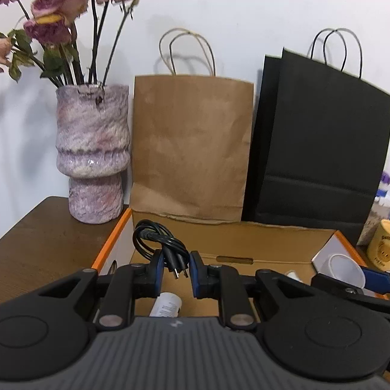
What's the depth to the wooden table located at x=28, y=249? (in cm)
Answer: 27.8 cm.
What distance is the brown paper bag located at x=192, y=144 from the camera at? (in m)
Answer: 0.359 m.
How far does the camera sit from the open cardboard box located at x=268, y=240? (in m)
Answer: 0.319 m.
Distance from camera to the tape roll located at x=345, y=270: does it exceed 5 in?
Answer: Yes.
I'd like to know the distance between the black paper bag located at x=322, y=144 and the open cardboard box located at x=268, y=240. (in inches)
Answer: 6.9 in.
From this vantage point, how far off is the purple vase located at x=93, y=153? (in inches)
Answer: 12.3 in.
